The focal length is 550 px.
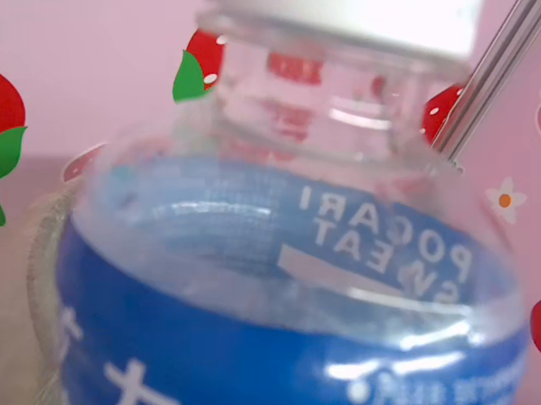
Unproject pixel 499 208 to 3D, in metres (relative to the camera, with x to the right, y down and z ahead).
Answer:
(0.338, 0.015, 0.833)

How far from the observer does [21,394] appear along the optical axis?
23.8 cm

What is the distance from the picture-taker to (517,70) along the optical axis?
0.81 meters

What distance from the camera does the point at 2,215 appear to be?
563mm

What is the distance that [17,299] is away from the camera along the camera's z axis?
0.27m

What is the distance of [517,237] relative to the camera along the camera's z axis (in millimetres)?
810

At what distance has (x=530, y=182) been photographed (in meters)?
0.80

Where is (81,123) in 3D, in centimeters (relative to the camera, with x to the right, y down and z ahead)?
(-19.1, -7.0, 55.3)

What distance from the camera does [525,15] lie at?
2.574 ft

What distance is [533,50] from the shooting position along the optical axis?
795 mm

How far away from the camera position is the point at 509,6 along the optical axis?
78.3cm

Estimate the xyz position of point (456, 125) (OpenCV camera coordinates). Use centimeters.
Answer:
(28.2, -10.3, 86.7)
